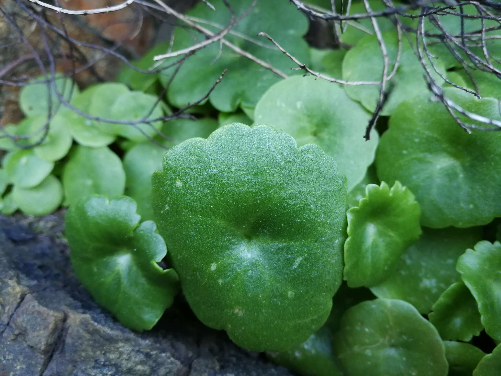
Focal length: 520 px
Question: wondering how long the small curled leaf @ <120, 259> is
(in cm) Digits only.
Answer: 3.0

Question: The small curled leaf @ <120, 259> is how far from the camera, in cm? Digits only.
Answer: 11.2

